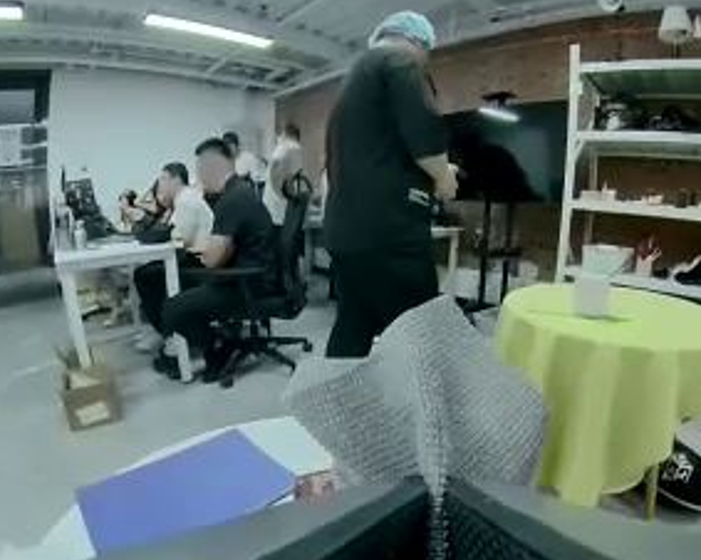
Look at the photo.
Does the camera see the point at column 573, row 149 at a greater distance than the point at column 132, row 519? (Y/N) Y.
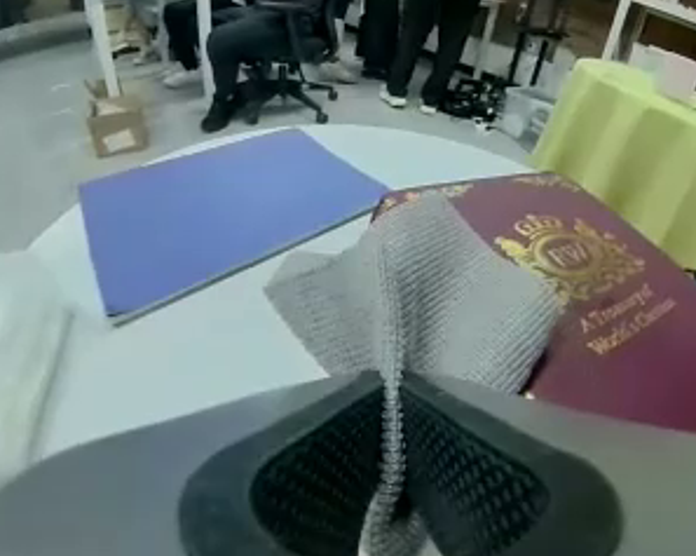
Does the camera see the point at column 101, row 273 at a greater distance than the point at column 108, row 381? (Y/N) Y.
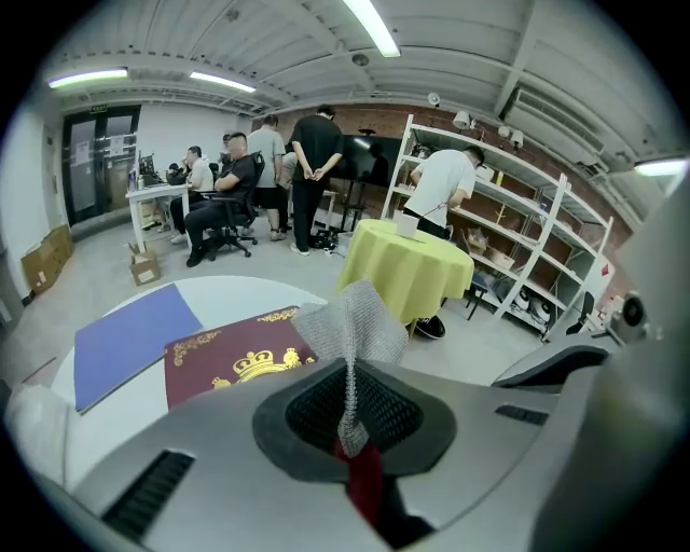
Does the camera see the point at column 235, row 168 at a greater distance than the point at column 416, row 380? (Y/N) Y.
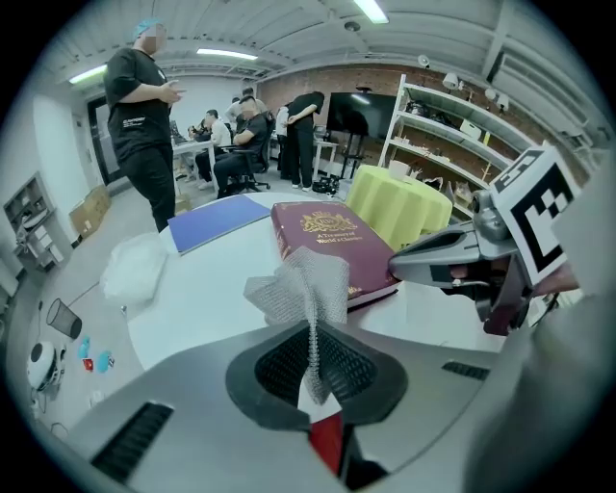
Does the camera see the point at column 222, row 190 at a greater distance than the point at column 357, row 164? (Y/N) N.
